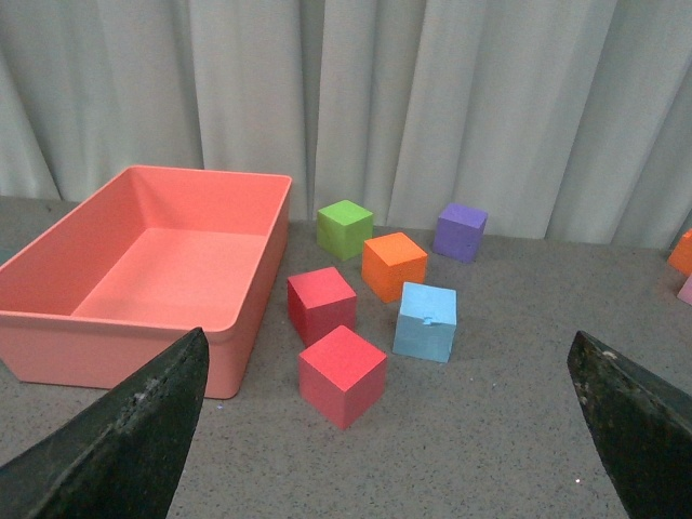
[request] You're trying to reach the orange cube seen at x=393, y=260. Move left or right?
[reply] right
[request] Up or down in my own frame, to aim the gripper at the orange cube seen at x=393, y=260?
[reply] down
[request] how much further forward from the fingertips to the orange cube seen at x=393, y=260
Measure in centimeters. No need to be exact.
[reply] 39 centimeters
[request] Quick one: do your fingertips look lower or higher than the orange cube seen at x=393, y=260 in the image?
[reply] lower
